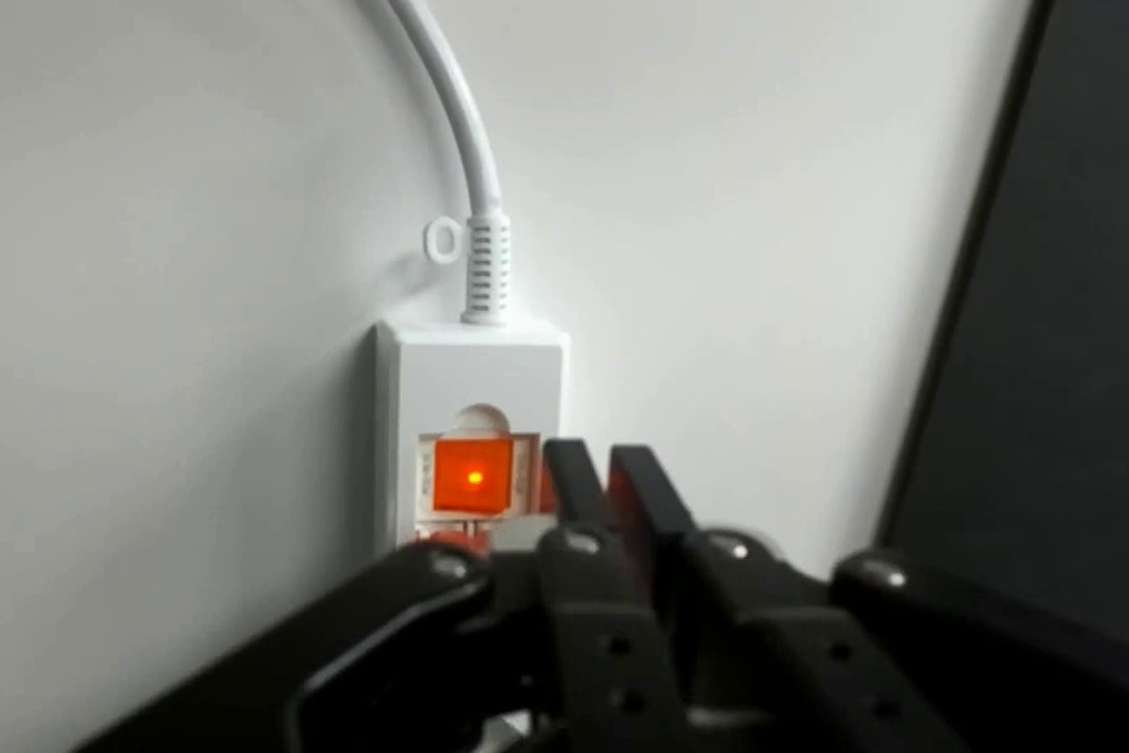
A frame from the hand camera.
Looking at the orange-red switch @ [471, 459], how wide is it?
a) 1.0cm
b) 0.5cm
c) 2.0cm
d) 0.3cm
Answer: c)
